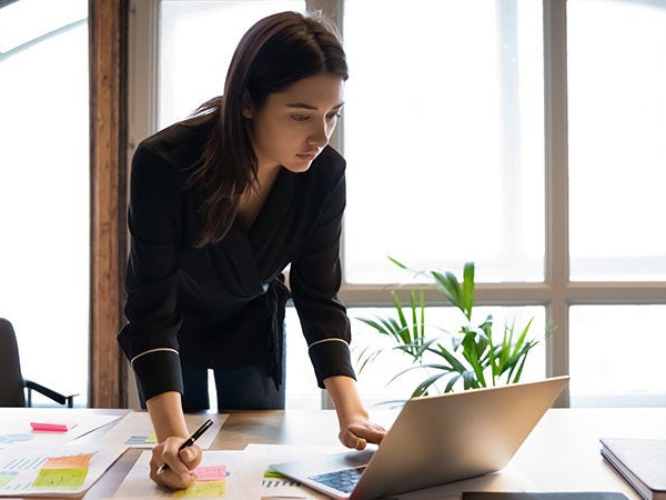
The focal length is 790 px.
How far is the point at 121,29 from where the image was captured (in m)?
3.37

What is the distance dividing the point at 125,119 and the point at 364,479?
266 cm

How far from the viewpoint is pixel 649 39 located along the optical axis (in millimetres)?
3581

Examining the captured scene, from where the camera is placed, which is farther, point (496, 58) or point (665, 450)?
point (496, 58)

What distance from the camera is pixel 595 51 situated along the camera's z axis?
354cm

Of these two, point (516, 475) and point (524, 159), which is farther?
point (524, 159)

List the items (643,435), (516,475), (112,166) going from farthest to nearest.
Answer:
(112,166) → (643,435) → (516,475)

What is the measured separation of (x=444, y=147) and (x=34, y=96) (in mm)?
1848

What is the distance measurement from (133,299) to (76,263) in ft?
7.45

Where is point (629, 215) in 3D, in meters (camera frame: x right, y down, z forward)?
(1.32, -0.16, 3.60)

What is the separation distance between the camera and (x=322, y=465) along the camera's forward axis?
1.22 metres

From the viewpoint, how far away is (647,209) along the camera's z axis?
11.8ft

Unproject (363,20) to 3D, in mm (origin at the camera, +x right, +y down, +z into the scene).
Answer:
(133, -1005, 3486)

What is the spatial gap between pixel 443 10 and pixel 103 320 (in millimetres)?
1984

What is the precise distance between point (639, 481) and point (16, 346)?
1.91 meters

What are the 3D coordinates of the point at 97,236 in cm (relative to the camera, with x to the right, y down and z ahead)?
(-99, -6, 329)

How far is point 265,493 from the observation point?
1090 mm

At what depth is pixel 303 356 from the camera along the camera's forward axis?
11.6 feet

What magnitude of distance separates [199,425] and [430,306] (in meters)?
2.08

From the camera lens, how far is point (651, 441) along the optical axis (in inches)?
50.8

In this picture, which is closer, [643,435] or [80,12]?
[643,435]

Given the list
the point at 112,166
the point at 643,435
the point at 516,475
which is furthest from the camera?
the point at 112,166

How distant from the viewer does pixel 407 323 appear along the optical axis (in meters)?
3.32
